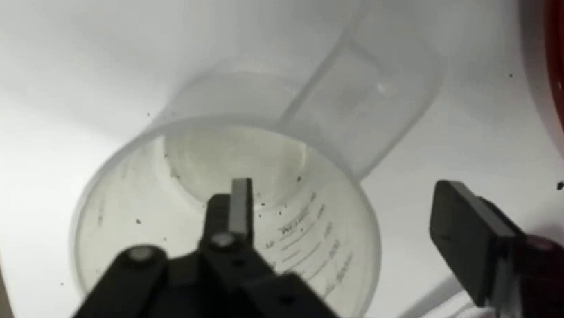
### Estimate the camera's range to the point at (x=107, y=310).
The depth is 96 millimetres.

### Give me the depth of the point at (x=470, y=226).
The depth is 147 millimetres.

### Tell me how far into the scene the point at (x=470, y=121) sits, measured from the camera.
The camera is 213 millimetres from the point at (x=470, y=121).

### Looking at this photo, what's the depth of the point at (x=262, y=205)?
That's 221 millimetres.

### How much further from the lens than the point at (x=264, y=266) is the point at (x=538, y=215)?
116 millimetres behind.

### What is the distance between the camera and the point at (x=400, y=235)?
233 millimetres, roughly.

